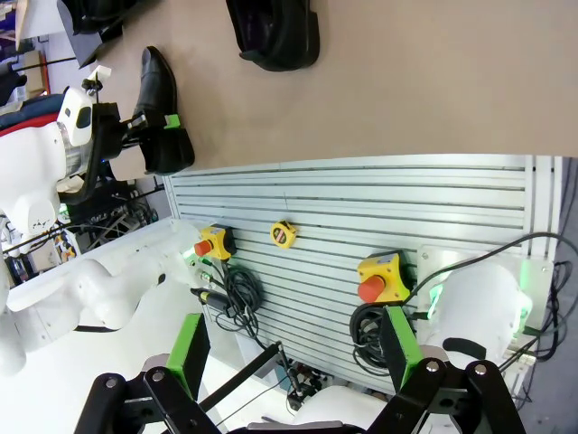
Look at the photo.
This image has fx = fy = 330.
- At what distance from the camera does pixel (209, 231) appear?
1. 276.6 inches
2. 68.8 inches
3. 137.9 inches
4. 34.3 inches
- 4.
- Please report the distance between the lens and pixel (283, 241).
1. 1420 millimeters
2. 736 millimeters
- 2.
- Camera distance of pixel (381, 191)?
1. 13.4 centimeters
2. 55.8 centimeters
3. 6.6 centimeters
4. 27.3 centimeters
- 2.
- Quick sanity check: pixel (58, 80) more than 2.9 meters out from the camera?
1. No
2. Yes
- 2.
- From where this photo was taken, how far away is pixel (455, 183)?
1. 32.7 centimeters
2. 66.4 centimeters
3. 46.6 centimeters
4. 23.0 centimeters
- 3.
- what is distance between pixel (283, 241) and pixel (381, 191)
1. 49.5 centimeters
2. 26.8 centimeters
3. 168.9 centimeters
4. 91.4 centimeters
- 2.
